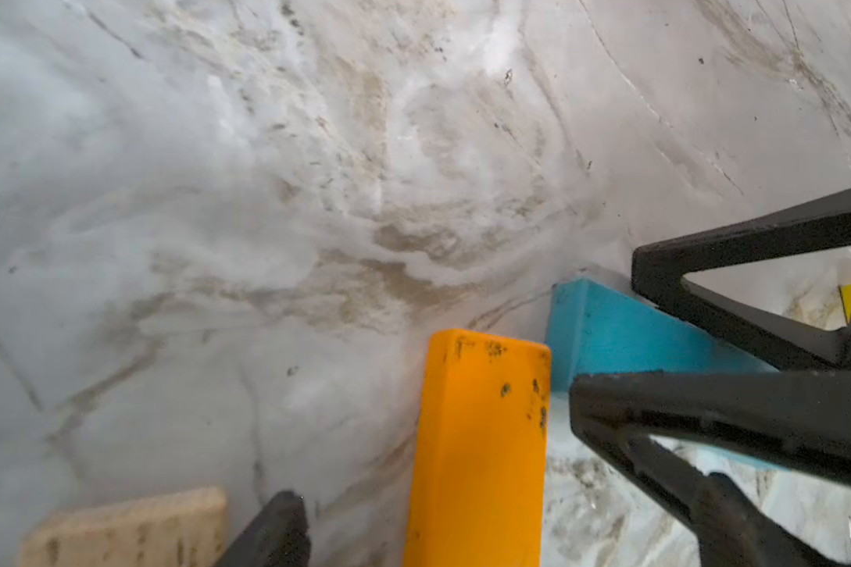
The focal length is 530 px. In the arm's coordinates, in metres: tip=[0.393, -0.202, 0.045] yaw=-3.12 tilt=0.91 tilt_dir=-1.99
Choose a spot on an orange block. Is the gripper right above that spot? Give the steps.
Orange block: at (473, 500)
Spot straight below the gripper: (439, 498)
Offset right in the picture: about 0.008 m
Offset up in the picture: about 0.000 m
Picture right, in the arm's axes = (cos(yaw), sin(yaw)) = (cos(-3.12), sin(-3.12)) = (-1.000, -0.022)
Picture up, in the arm's axes = (-sin(yaw), cos(yaw)) = (0.022, -1.000)
Move = offset right * picture right + offset up * picture up = 0.008 * (-1.000, -0.022) + 0.000 * (0.022, -1.000) = (-0.008, 0.000) m
Target = tip + move = (0.393, -0.202) + (-0.008, 0.000) = (0.385, -0.202) m
Distance to move = sqrt((-0.008)^2 + 0.000^2) = 0.008 m
Lined up (within 0.02 m)? 0.008 < 0.02, so yes
